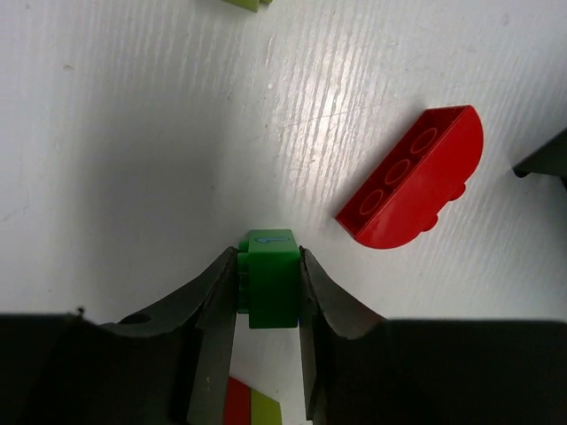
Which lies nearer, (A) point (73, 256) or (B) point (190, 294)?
(B) point (190, 294)

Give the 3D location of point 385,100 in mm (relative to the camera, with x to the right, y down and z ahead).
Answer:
(44, -51, 149)

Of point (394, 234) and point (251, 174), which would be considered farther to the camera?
point (251, 174)

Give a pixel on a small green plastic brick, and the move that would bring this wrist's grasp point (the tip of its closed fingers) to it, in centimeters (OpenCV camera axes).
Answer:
[270,288], offset (0.1, 1.0, -1.9)

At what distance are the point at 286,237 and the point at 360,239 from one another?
3.1cm

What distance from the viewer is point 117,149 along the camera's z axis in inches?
5.65

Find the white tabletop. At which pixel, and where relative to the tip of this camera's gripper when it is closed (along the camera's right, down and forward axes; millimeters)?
(133, 133), offset (-56, -51, -7)

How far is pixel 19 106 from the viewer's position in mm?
136

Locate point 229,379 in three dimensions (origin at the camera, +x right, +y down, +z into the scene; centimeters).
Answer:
(-2.7, 8.1, 17.3)

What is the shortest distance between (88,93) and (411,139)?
133 millimetres

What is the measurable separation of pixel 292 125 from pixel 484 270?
0.399 feet

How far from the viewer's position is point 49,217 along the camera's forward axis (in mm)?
148

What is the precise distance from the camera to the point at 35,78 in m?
0.134

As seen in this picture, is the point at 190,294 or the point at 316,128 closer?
the point at 190,294

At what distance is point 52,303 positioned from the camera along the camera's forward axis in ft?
0.516

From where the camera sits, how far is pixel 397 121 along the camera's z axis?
0.152 m

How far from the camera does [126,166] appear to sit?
146 mm

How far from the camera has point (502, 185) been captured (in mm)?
164

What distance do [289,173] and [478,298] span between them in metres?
0.119
